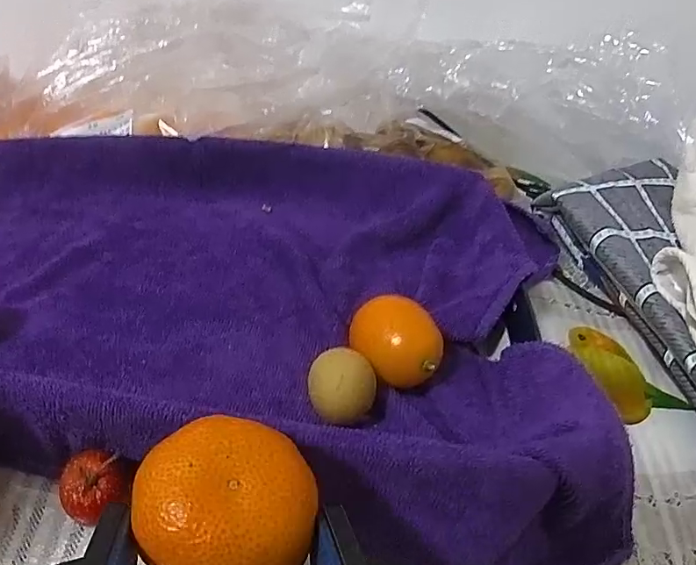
which one is more distant the spot at 457,255 or the spot at 438,19
A) the spot at 457,255 B) the spot at 438,19
Answer: B
Please give distance of the spot at 147,230 from the spot at 438,19.
A) 16.3 centimetres B) 40.0 centimetres C) 25.5 centimetres D) 10.4 centimetres
Answer: C
Which is further into the scene, the spot at 631,103 or the spot at 111,404?
A) the spot at 631,103 B) the spot at 111,404
Answer: A
What's the z-distance of the spot at 246,59 from the camera?
A) 158.1 centimetres B) 33.6 centimetres C) 72.8 centimetres D) 15.5 centimetres
Answer: B
Distance, the spot at 246,59 to the spot at 457,255?
A) 11.9 centimetres B) 19.3 centimetres
Answer: B
